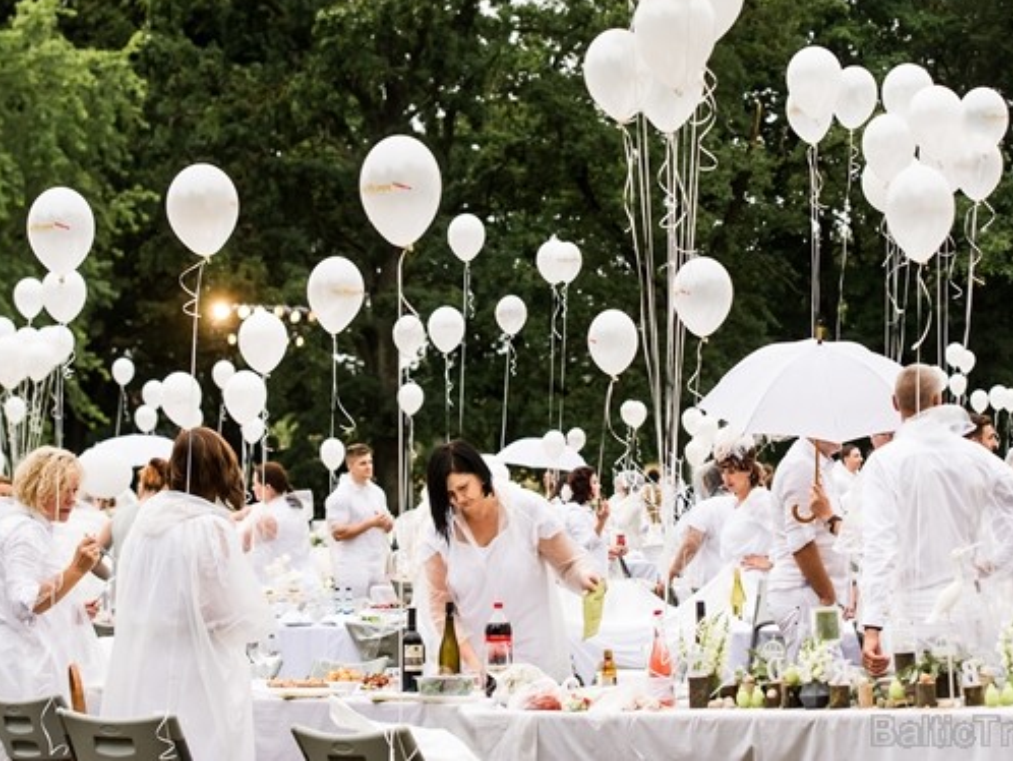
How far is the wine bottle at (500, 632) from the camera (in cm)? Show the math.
Edge pixels: (498, 601), (498, 671)
True span ≈ 23.7 cm
Span in pixels = 671 - 601 = 70 px
Focal length ≈ 2220 px
Distance = focal length × true span / span in pixels = 2220 × 23.7 / 70 = 751.6 cm
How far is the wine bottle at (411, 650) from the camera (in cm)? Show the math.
Edge pixels: (412, 607), (412, 692)
True span ≈ 28.9 cm
Span in pixels = 692 - 607 = 85 px
Distance = focal length × true span / span in pixels = 2220 × 28.9 / 85 = 754.8 cm
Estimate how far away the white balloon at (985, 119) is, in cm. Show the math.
Edge pixels: (985, 86), (985, 143)
True span ≈ 31.7 cm
Span in pixels = 143 - 86 = 57 px
Distance = focal length × true span / span in pixels = 2220 × 31.7 / 57 = 1234.6 cm
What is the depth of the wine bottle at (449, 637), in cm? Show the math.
Edge pixels: (449, 601), (449, 675)
True span ≈ 25.7 cm
Span in pixels = 675 - 601 = 74 px
Distance = focal length × true span / span in pixels = 2220 × 25.7 / 74 = 771.0 cm
